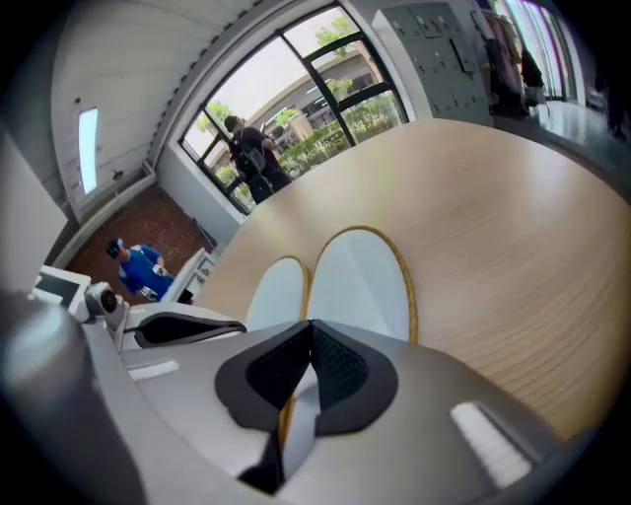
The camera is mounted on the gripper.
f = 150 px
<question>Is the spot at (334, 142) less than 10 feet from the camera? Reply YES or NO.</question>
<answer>YES</answer>
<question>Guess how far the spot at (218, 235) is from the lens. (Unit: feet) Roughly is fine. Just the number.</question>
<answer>10</answer>
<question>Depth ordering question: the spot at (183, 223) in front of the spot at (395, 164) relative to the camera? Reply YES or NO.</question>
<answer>NO</answer>
